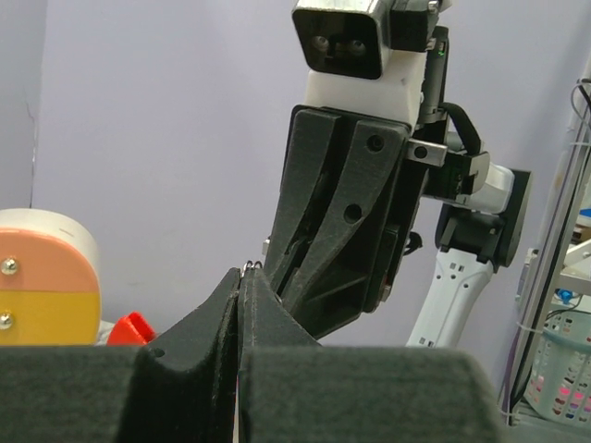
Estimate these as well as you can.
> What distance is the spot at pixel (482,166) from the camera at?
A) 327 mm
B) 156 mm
A)
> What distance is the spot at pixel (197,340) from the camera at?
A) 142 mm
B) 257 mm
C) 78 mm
C)
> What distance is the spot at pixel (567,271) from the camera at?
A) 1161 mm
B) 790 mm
B)
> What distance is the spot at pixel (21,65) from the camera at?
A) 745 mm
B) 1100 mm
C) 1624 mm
A)
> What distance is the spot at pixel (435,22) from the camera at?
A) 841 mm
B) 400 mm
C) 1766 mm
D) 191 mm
D)
